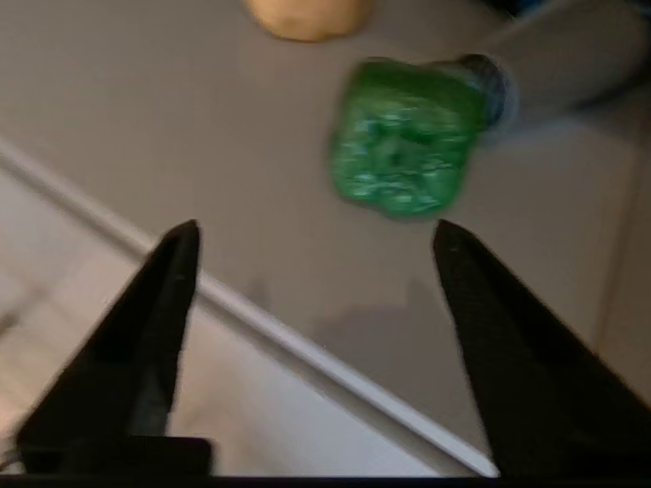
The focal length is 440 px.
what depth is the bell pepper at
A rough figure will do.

217 mm

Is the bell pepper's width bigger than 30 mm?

yes

